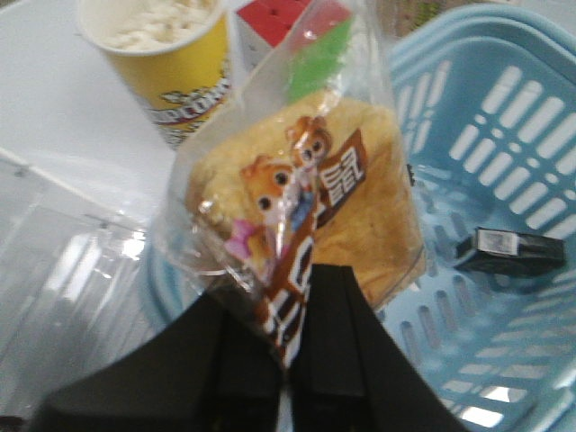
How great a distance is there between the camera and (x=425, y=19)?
49.2cm

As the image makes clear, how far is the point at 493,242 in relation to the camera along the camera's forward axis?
36.2 cm

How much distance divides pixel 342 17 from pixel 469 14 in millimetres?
227

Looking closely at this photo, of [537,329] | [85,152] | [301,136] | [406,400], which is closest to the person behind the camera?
[406,400]

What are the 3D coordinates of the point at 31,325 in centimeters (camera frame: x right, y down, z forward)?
(-24.5, 12.4, 42.5)

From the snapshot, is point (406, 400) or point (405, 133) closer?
point (406, 400)

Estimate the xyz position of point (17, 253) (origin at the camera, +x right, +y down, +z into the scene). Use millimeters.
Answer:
(-279, 59, 458)

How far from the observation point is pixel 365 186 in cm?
12.9

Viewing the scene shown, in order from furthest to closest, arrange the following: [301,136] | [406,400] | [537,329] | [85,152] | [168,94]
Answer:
[85,152] > [168,94] > [537,329] > [301,136] > [406,400]

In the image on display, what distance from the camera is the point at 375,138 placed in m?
0.122

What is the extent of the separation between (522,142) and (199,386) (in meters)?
0.363

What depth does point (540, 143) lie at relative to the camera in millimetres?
347

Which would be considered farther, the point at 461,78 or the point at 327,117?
the point at 461,78

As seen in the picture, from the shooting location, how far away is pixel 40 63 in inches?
22.21

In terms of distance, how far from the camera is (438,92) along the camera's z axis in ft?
1.196

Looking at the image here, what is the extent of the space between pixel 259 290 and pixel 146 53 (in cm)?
28.8

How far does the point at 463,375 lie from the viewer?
342mm

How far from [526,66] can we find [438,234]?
17.3cm

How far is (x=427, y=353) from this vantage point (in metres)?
0.384

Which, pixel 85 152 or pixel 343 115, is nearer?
pixel 343 115

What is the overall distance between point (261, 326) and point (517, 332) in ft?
1.053

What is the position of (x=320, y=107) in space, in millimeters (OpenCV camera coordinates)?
(8, -22, 107)

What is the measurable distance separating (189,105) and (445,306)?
295 mm
